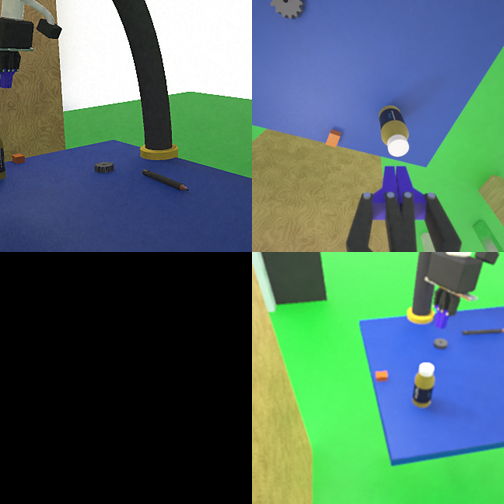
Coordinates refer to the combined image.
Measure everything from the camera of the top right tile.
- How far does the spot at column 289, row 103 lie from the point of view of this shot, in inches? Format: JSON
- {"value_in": 12}
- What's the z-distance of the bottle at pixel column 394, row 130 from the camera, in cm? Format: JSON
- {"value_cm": 24}
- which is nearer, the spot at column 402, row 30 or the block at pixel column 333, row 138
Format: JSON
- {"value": "spot at column 402, row 30"}
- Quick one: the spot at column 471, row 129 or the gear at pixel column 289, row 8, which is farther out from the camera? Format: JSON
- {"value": "spot at column 471, row 129"}
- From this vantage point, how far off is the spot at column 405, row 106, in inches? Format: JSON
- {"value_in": 13}
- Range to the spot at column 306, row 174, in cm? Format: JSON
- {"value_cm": 62}
